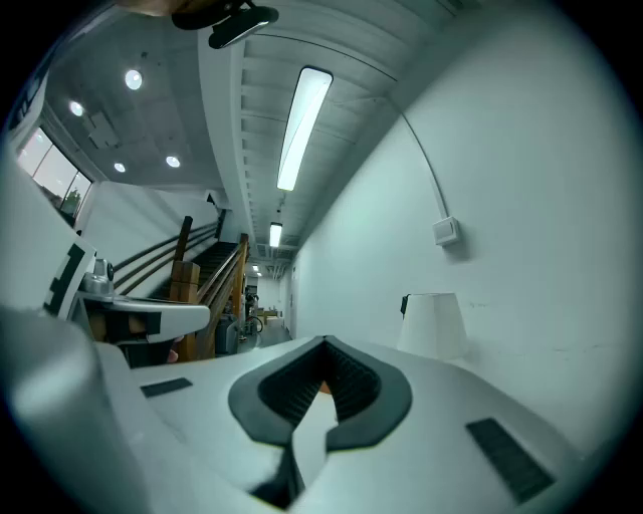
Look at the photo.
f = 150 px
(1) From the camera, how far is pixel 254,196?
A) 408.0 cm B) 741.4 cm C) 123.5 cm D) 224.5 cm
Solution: D
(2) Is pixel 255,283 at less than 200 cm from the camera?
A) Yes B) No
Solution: B
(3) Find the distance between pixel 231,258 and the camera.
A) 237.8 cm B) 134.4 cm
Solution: A
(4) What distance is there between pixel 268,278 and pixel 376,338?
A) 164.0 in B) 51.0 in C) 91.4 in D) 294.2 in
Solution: A
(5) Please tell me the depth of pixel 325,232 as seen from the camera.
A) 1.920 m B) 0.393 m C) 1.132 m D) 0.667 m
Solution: A
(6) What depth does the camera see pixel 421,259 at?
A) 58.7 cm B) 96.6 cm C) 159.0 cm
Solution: A
